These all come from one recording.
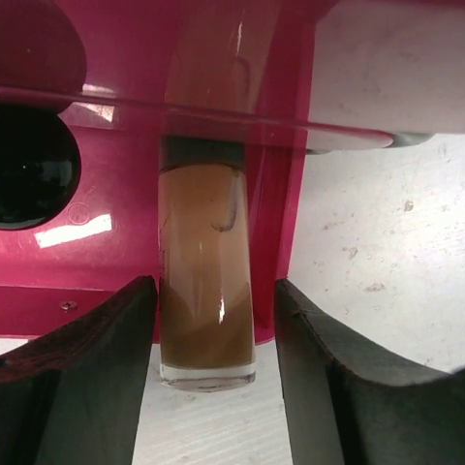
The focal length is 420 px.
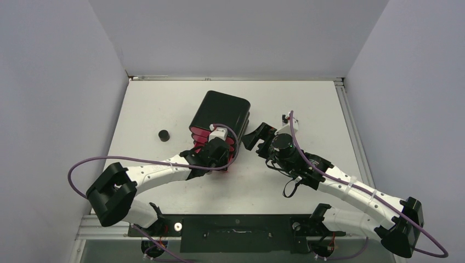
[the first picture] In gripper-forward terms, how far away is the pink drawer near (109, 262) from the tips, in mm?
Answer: 30 mm
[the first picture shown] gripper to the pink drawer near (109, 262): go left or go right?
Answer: Left
